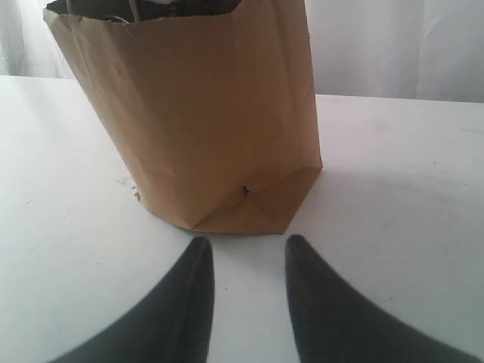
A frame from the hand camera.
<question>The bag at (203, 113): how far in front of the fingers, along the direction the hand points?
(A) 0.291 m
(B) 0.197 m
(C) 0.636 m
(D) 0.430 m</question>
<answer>B</answer>
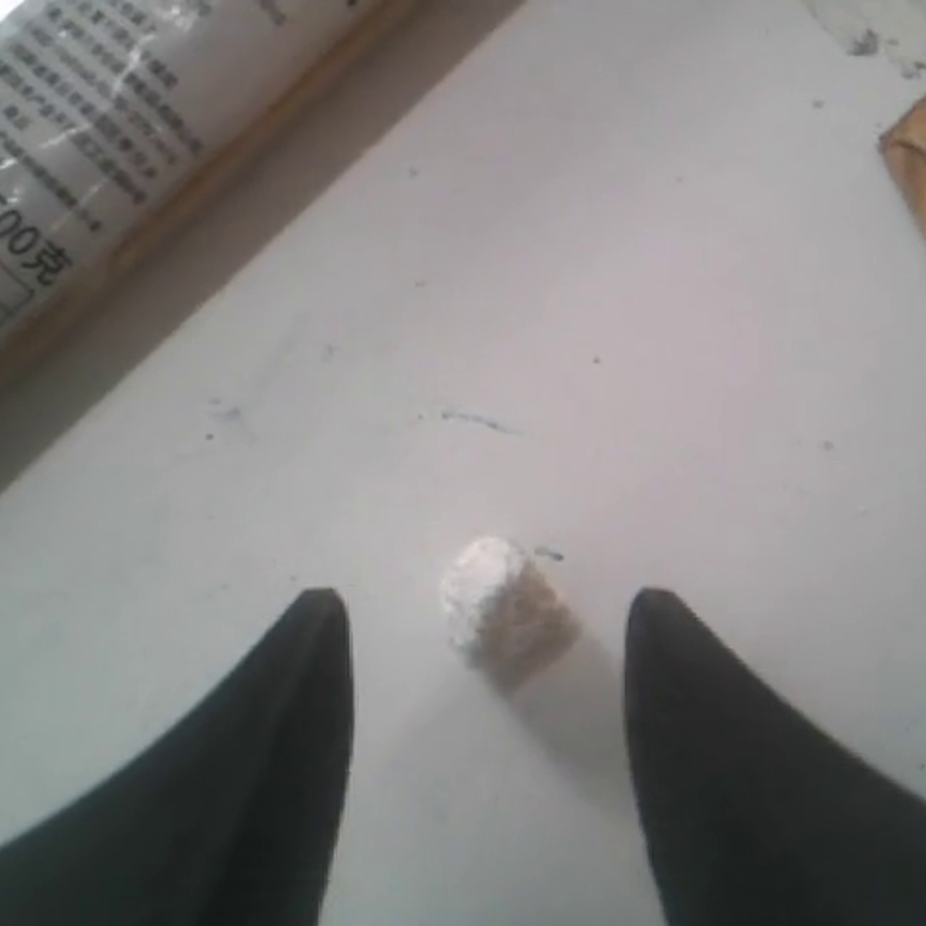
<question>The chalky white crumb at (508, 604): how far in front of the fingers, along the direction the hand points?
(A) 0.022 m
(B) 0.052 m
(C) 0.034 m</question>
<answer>A</answer>
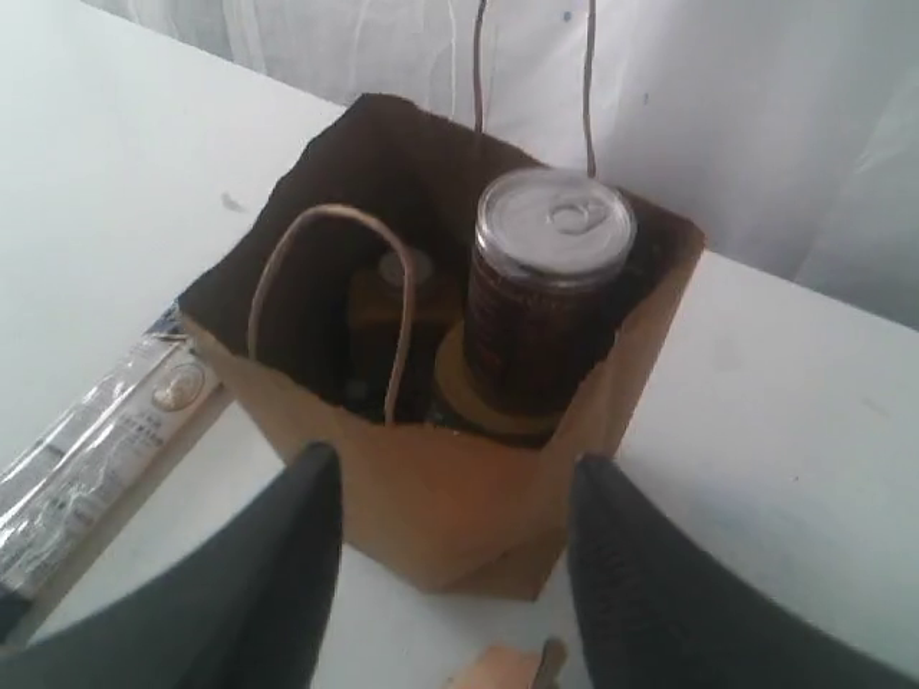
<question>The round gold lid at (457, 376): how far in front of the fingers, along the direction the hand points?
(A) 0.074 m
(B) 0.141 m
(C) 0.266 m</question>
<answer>C</answer>
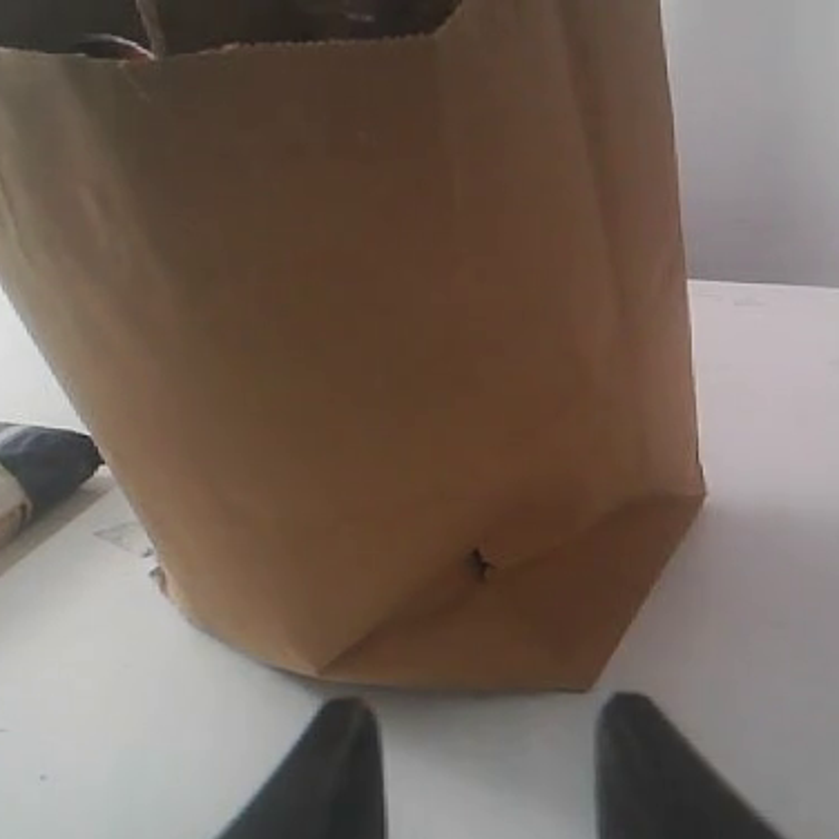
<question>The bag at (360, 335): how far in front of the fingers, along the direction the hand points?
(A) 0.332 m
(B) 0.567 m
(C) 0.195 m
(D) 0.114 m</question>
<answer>C</answer>
